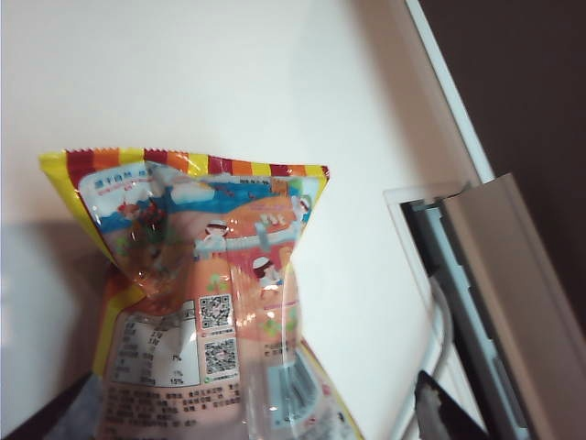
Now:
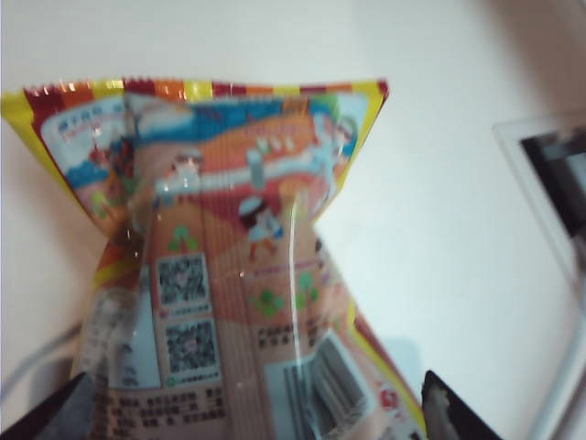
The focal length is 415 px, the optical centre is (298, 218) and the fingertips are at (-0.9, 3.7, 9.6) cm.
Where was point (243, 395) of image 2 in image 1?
[253, 388]
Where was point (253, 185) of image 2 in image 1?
[261, 248]
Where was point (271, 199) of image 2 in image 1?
[274, 259]
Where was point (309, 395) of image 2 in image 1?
[291, 387]
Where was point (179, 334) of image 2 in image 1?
[213, 348]
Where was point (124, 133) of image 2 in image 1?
[150, 194]
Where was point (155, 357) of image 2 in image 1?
[196, 363]
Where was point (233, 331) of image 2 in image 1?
[249, 346]
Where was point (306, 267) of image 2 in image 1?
[293, 304]
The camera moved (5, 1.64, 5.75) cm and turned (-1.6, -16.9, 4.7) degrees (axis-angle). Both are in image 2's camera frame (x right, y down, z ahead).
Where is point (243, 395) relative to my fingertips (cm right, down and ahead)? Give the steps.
Same point in image 1: (253, 388)
Lens distortion: small
With the camera's turn undone = (253, 388) rotated by (1.6, 16.9, -4.7) degrees = (390, 375)
Parallax in x = 390 − 243 = 147 px
Pixels from centre = 390 − 298 = 92 px
Depth = (focal length × move right − pixels from centre × move ahead) / parallax = (415 × 5 − 92 × 5.75) / 147 = (2075 − 529) / 147 = 1546 / 147 = 10.5 cm
Right of the camera = (x − centre x) × depth / focal length = (243 − 298) × 10.5 / 415 = -1.4 cm
Down from the camera = (y − centre y) × depth / focal length = (395 − 218) × 10.5 / 415 = 4.5 cm
Offset = (right, down, depth) − fingertips = (-1.4, 4.5, 10.5) − (-0.9, 3.7, 9.6) = (-0.5, 0.8, 0.9) cm
Between the fingers? maybe
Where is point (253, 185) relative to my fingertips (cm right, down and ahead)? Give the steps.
Same point in image 1: (261, 248)
Lens distortion: small
With the camera's turn undone = (261, 248) rotated by (1.6, 16.9, -4.7) degrees = (387, 235)
Parallax in x = 387 − 253 = 134 px
Pixels from centre = 387 − 298 = 89 px
Depth = (focal length × move right − pixels from centre × move ahead) / parallax = (415 × 5 − 89 × 5.75) / 134 = (2075 − 511.75) / 134 = 1563.25 / 134 = 11.7 cm
Right of the camera = (x − centre x) × depth / focal length = (253 − 298) × 11.7 / 415 = -1.3 cm
Down from the camera = (y − centre y) × depth / focal length = (185 − 218) × 11.7 / 415 = -0.9 cm
Offset = (right, down, depth) − fingertips = (-1.3, -0.9, 11.7) − (-0.9, 3.7, 9.6) = (-0.4, -4.6, 2.1) cm
Between the fingers? no
